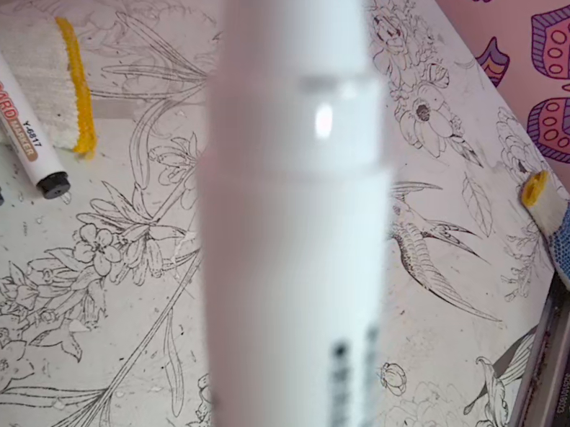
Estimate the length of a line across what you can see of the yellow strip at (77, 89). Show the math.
Actual size ≈ 6.7 cm
Endpoints: (68, 21), (87, 157)
Size in pixels = sqrt((87 - 68)^2 + (157 - 21)^2) = 137 px
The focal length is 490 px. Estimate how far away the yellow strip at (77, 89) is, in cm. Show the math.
Depth = focal length * actual size / size in pixels = 490 * 6.7 / 137 = 24.0 cm
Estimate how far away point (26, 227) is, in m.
0.209
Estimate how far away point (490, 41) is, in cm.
57.4
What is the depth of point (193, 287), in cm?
24.5
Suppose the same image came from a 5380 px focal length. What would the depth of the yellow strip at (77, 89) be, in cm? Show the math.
Depth = focal length * actual size / size in pixels = 5380 * 6.7 / 137 = 263.1 cm
